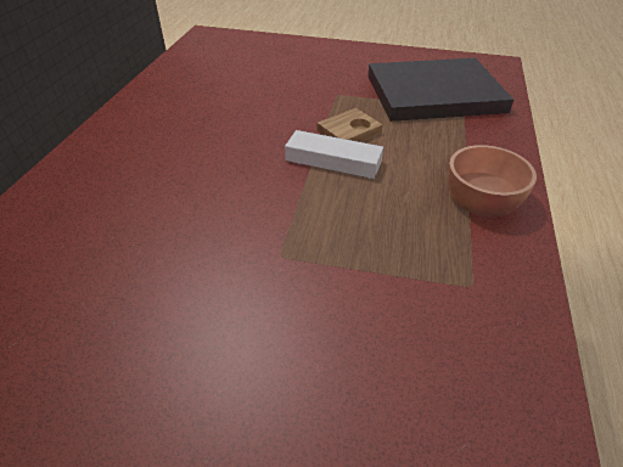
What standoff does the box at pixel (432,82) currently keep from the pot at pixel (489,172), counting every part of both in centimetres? 15.1 cm
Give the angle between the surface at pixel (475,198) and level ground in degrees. 83°
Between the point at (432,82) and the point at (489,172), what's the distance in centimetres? 24.3 cm
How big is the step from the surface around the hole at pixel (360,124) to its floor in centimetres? 1.3 cm
